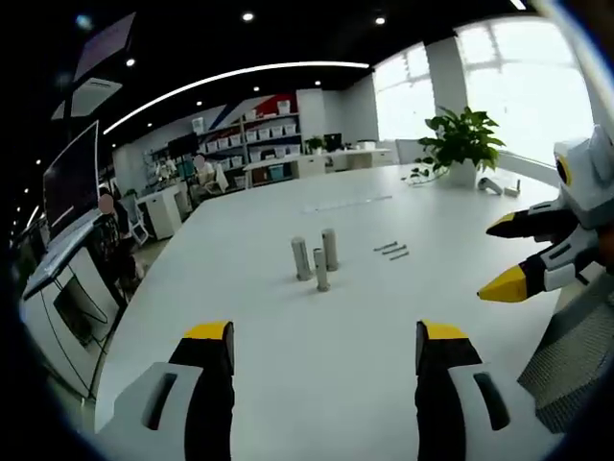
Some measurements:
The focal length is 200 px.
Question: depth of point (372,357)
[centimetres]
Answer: I'd estimate 17.3 centimetres.

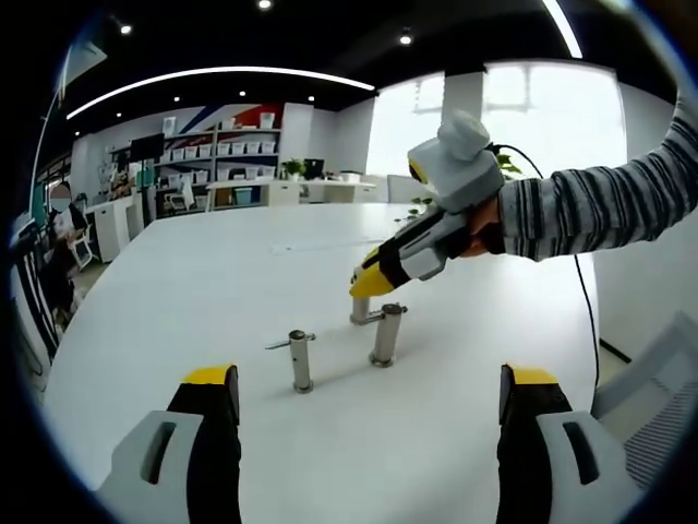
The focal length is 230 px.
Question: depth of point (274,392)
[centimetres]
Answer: I'd estimate 17.1 centimetres.

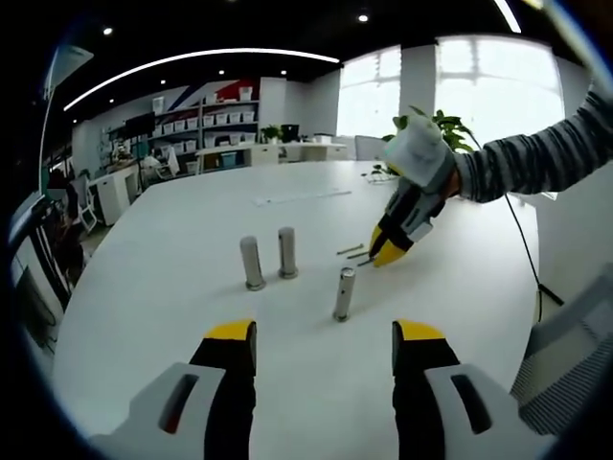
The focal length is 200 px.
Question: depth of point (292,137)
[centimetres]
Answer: I'd estimate 347.0 centimetres.

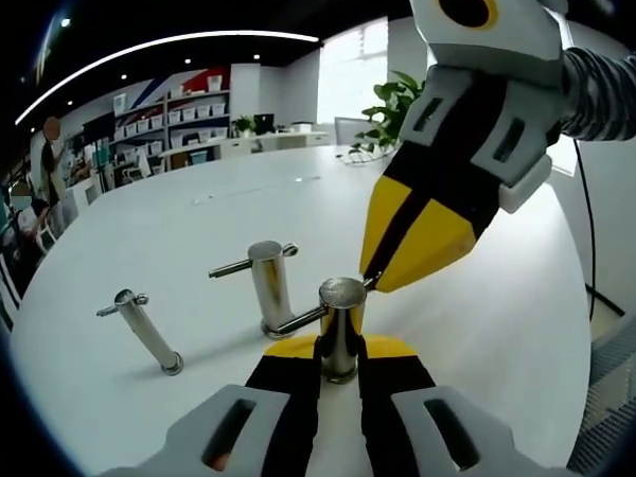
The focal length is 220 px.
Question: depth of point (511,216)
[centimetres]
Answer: I'd estimate 33.8 centimetres.

